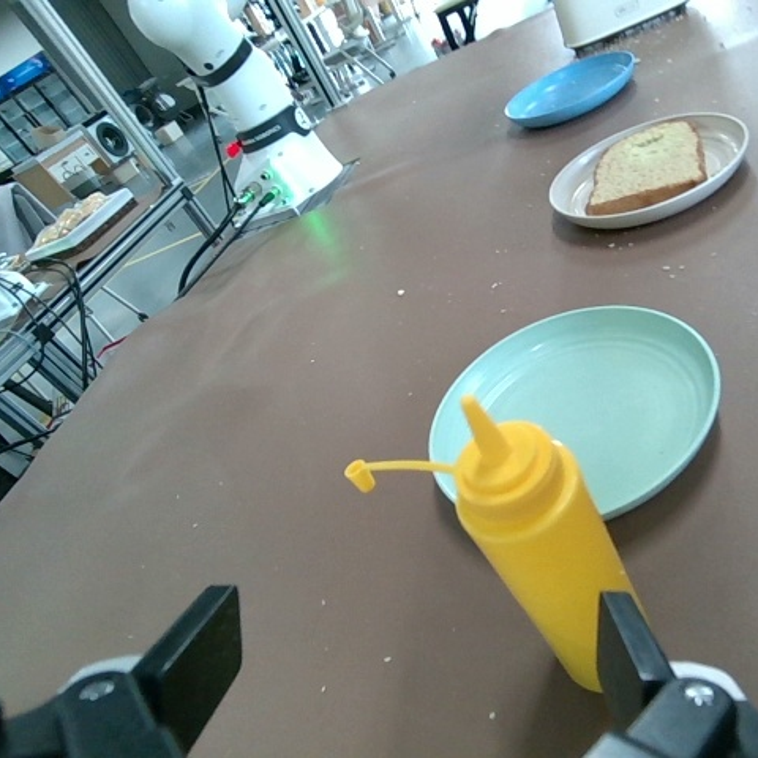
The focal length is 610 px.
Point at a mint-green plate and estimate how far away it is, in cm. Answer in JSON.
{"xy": [588, 397], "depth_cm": 43.3}
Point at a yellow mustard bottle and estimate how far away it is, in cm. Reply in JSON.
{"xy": [540, 553], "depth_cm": 21.2}
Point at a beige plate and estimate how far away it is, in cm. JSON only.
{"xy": [730, 142], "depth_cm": 59.4}
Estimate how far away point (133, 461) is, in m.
0.66
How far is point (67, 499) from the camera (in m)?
0.66
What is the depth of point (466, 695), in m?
0.32
